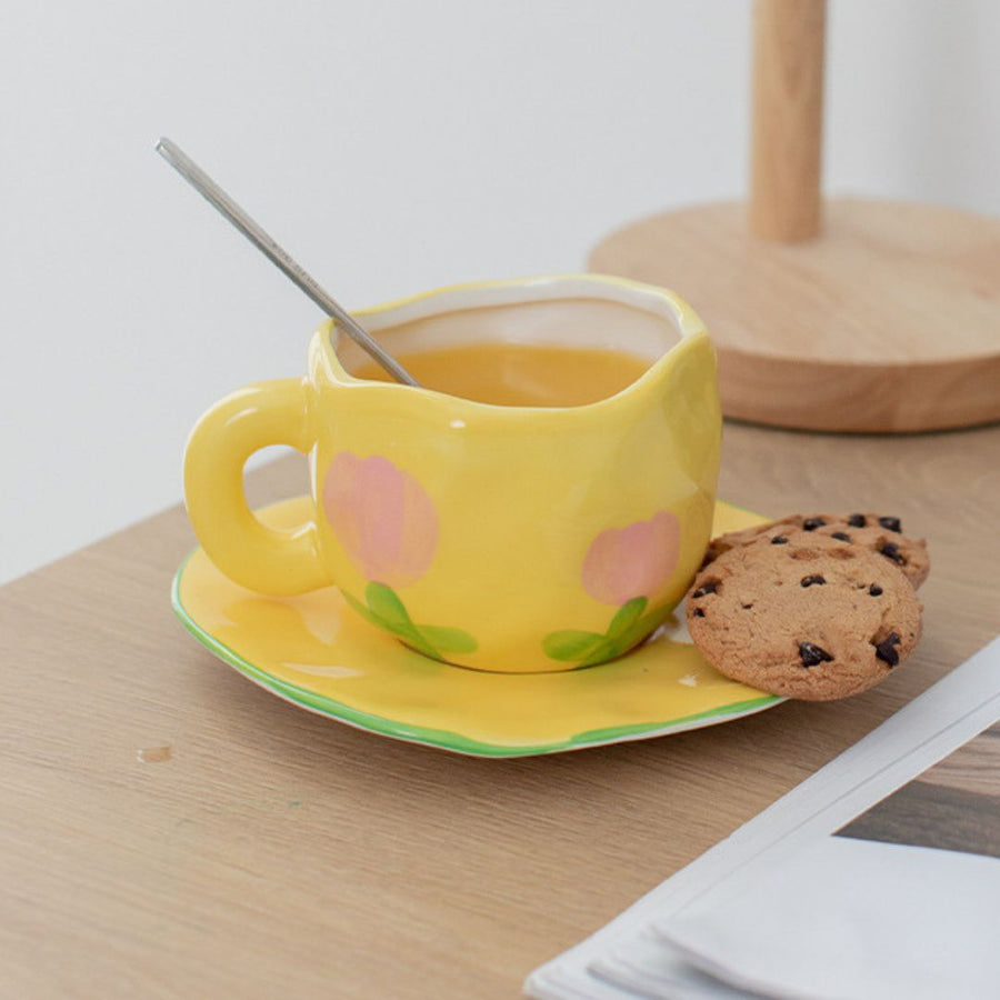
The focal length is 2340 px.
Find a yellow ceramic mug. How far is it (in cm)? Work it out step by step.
Position in the image: (482, 480)
Opposite edges: (189, 502), (718, 458)
Apparent size = √((718 − 189)² + (502 − 458)²) = 531 px
Actual size ≈ 12.3 cm
Depth = focal length × actual size ÷ apparent size = 2340 × 12.3 ÷ 531 = 54.2 cm
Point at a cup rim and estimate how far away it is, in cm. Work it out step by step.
Position in the image: (517, 296)
Opposite edges: (313, 339), (700, 319)
Apparent size = √((700 − 313)² + (339 − 319)²) = 388 px
Actual size ≈ 9.8 cm
Depth = focal length × actual size ÷ apparent size = 2340 × 9.8 ÷ 388 = 59.1 cm
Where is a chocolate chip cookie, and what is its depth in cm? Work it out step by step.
Position in the image: (803, 615)
Opposite edges: (688, 606), (919, 623)
Apparent size = √((919 − 688)² + (623 − 606)²) = 232 px
Actual size ≈ 5.3 cm
Depth = focal length × actual size ÷ apparent size = 2340 × 5.3 ÷ 232 = 53.5 cm
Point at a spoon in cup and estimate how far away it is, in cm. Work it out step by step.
Position in the image: (278, 257)
Opposite edges: (160, 141), (418, 386)
Apparent size = √((418 − 160)² + (386 − 141)²) = 356 px
Actual size ≈ 8.3 cm
Depth = focal length × actual size ÷ apparent size = 2340 × 8.3 ÷ 356 = 54.6 cm
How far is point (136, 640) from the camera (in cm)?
59.6
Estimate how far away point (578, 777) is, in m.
0.538
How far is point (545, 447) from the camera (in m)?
0.524
